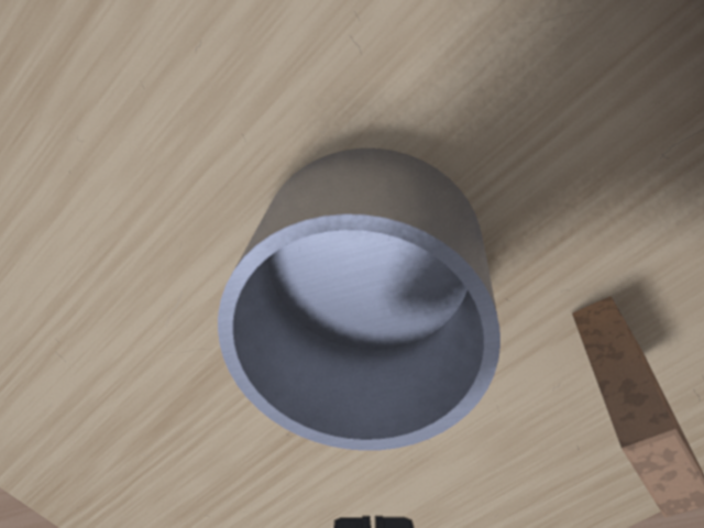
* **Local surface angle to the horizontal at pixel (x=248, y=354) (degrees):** 90
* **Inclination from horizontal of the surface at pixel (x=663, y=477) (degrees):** 0
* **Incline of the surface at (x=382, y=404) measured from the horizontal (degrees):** 90
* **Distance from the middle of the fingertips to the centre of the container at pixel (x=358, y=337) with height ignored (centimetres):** 2
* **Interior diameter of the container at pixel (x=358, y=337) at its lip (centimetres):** 6
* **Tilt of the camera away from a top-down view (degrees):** 28
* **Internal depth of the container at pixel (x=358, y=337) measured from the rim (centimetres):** 4
